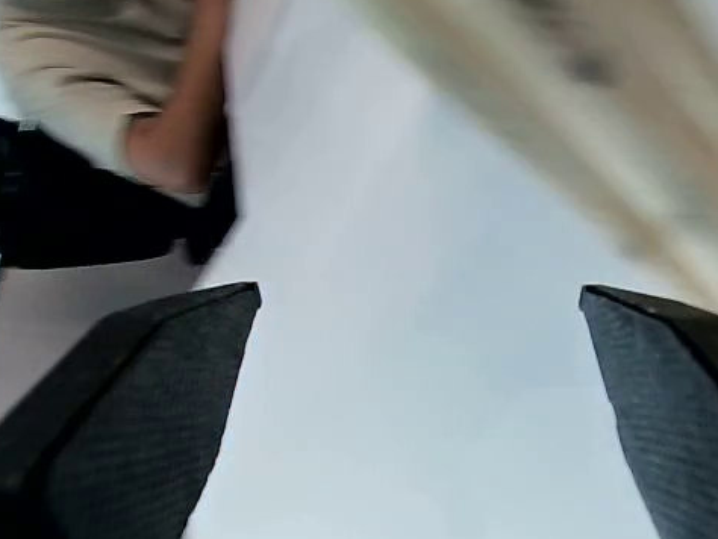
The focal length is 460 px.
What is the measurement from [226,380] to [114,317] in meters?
0.025

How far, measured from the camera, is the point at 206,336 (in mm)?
83

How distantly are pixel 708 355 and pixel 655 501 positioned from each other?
28 mm

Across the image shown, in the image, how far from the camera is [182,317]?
0.248 feet

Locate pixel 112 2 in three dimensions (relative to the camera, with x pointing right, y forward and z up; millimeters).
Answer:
(-414, 831, 455)

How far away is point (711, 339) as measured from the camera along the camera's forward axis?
6.0 cm

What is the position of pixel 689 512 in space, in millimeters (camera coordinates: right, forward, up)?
(46, 60, -34)

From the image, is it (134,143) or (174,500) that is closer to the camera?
(174,500)

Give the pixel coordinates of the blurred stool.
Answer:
(556, 50)

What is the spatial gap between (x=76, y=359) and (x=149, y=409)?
0.011m

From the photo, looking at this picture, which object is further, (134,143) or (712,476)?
(134,143)

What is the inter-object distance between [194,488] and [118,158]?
780mm

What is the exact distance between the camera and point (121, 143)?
74.0 cm

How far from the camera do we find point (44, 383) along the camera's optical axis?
6.2cm

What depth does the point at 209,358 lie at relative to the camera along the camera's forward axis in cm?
8.5

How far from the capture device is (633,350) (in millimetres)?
73

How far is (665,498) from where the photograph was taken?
6.6 centimetres
